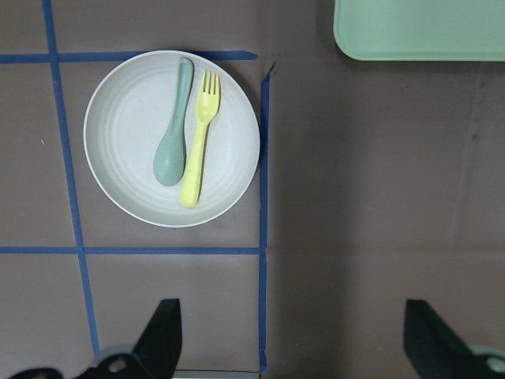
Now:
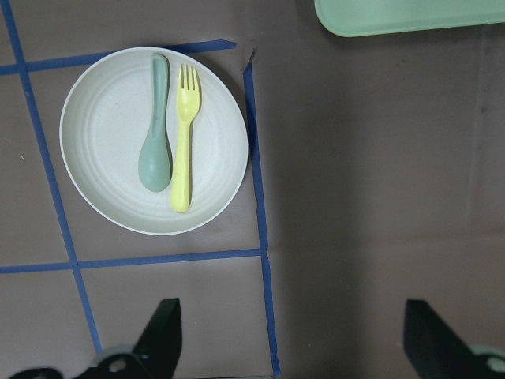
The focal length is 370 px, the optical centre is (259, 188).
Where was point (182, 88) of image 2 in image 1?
[204, 91]
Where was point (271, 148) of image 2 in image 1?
[280, 154]
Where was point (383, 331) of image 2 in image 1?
[367, 335]
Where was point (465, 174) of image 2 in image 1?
[454, 194]
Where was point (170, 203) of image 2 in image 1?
[180, 198]
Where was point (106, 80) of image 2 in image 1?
[133, 77]
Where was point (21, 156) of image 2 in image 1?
[42, 141]
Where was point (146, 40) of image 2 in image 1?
[174, 44]
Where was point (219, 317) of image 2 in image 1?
[214, 311]
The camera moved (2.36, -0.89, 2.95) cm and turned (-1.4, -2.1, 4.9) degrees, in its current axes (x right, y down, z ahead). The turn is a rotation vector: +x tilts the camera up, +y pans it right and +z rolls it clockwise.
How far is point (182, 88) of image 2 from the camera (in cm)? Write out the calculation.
In image 1: (204, 91)
Lens distortion: small
Corrected for the turn = (204, 91) rotated by (1.4, 2.1, -4.9) degrees = (209, 86)
Disparity in x = 209 - 182 = 27 px
Pixels from centre = 209 - 259 = -50 px
Depth = (focal length · move right - pixels from centre · move ahead) / disparity = (370 · 2.36 - (-50) · 2.95) / 27 = (873.2 - (-147.5)) / 27 = 1020.7 / 27 = 37.8 cm
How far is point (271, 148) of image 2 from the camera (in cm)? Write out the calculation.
In image 1: (280, 154)
Lens distortion: small
Corrected for the turn = (280, 154) rotated by (1.4, 2.1, -4.9) degrees = (290, 143)
Disparity in x = 290 - 271 = 19 px
Pixels from centre = 290 - 259 = 31 px
Depth = (focal length · move right - pixels from centre · move ahead) / disparity = (370 · 2.36 - 31 · 2.95) / 19 = (873.2 - 91.45) / 19 = 781.75 / 19 = 41.1 cm
